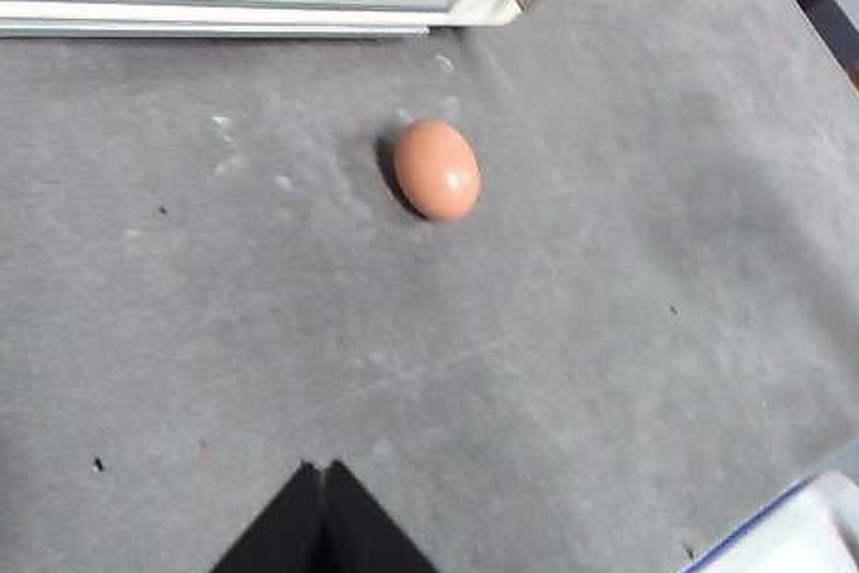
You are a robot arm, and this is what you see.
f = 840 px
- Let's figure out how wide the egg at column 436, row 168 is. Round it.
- 5 cm
